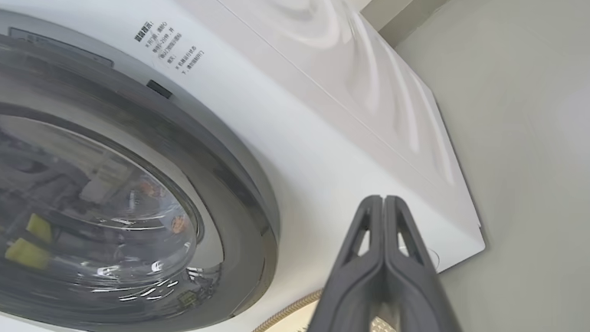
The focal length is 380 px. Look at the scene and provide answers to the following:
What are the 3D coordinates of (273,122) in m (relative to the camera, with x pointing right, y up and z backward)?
(-0.018, 0.039, -0.349)

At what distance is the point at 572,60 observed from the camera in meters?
0.52

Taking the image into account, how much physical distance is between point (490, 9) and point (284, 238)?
0.70 metres

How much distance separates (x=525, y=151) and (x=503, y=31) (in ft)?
1.06

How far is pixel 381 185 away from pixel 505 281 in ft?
0.74

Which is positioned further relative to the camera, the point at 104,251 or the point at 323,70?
the point at 104,251

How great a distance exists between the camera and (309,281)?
0.53m

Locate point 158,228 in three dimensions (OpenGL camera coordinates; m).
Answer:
(-0.189, -0.088, -0.586)

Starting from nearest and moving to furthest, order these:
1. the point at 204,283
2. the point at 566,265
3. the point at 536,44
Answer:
the point at 566,265 → the point at 204,283 → the point at 536,44

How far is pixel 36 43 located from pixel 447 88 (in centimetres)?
67.7

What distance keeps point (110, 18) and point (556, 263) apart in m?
0.51

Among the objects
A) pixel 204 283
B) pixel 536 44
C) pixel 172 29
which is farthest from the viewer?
pixel 536 44

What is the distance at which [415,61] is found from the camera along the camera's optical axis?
901 millimetres

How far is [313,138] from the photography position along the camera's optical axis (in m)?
0.36

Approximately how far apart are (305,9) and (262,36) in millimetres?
139

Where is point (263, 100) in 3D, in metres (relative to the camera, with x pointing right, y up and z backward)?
(-0.026, 0.056, -0.334)

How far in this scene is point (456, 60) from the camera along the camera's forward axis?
0.77 m

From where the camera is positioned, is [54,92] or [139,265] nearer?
[54,92]

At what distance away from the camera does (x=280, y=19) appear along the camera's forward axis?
38.7 cm

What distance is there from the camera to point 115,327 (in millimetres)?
572

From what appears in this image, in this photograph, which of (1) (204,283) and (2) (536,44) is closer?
(1) (204,283)

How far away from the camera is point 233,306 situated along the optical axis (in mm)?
515

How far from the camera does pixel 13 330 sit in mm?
1425
